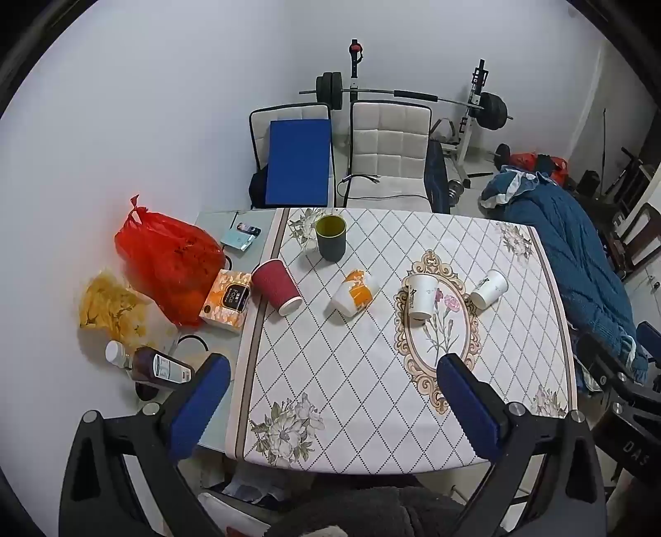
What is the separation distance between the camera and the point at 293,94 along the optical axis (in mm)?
1581

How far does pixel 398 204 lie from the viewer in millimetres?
1157

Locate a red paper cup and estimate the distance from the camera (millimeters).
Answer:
[276,287], 534 millimeters

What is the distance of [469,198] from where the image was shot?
1.777 m

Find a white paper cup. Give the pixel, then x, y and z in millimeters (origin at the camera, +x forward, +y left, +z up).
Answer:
(488,287), at (515, -367, -18)

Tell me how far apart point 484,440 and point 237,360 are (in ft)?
1.779

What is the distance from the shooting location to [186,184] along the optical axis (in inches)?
26.68

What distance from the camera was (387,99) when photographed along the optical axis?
161.0 cm

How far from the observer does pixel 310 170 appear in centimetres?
108.4

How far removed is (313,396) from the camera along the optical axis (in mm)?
477

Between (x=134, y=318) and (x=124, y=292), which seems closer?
(x=124, y=292)

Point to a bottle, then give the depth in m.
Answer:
[153,366], 0.360 m

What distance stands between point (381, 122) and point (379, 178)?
309mm

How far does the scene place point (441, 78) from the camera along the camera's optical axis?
1.454 meters

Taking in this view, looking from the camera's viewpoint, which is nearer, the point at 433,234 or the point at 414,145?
the point at 433,234

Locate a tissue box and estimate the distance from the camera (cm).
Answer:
(227, 300), 54.0 cm

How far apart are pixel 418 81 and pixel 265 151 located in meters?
1.479

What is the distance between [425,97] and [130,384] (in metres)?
2.256

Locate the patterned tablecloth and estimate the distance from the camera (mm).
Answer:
(351, 384), 486 mm

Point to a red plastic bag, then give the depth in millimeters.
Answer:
(170, 256), 478 millimeters

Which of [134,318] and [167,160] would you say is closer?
[134,318]

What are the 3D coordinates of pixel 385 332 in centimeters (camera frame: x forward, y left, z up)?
(53.9, -11.6, -11.4)

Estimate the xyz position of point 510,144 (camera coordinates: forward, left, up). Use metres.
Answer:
(1.867, -1.834, 1.398)
